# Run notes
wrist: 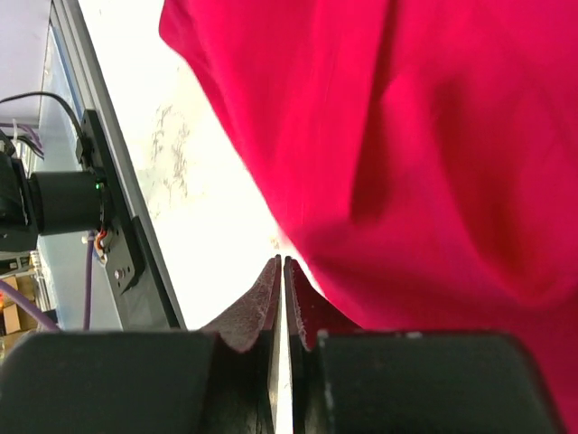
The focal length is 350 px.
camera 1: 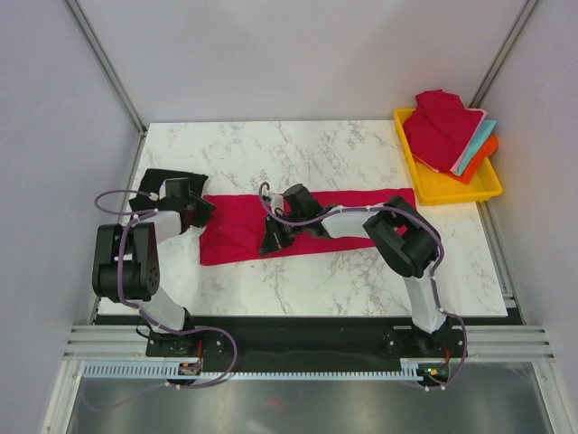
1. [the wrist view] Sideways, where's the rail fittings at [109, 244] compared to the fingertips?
left 18.5 centimetres
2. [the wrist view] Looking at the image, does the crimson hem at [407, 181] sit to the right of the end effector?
yes
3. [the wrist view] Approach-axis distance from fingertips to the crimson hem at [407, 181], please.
0.9 centimetres
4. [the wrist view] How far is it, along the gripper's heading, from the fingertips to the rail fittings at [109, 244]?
13.9 centimetres
